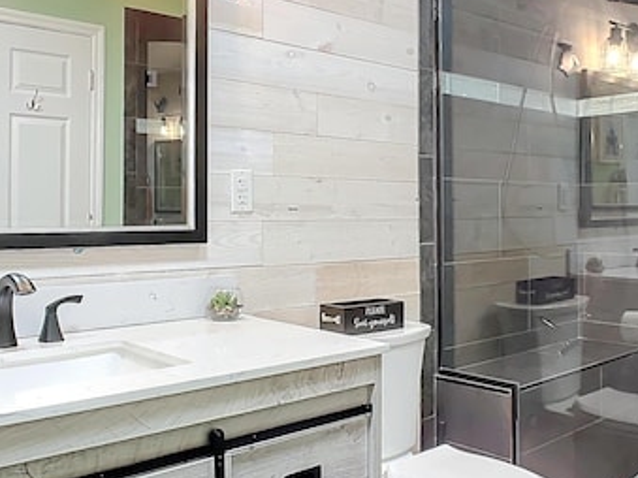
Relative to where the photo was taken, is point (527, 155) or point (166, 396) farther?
point (527, 155)

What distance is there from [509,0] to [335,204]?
1207 millimetres

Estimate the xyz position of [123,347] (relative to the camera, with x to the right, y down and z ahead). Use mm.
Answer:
(-415, 229, 1509)

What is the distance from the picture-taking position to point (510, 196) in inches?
109

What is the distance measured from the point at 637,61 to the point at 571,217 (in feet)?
2.30

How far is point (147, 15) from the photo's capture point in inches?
68.6

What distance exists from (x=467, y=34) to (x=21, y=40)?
1.64 meters

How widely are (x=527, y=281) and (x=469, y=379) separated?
0.62 m

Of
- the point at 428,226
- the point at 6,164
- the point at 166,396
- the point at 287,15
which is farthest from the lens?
the point at 428,226

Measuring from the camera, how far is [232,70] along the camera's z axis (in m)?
1.90

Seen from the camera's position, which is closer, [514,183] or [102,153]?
[102,153]

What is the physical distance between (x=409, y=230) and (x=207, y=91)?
0.89 metres

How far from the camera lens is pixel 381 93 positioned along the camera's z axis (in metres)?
2.29

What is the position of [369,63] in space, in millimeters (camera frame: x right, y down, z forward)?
(168, -577, 2256)

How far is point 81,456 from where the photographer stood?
3.58 feet

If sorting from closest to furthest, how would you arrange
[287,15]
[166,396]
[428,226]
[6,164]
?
[166,396]
[6,164]
[287,15]
[428,226]

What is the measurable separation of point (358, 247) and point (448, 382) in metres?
0.62

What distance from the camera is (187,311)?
1.82m

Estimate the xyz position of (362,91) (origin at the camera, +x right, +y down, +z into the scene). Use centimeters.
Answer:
(14, -48, 223)

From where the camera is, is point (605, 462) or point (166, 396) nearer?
point (166, 396)

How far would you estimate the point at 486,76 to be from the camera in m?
2.66

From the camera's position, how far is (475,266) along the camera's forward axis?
2.63 meters

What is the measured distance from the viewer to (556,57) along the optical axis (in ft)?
9.33
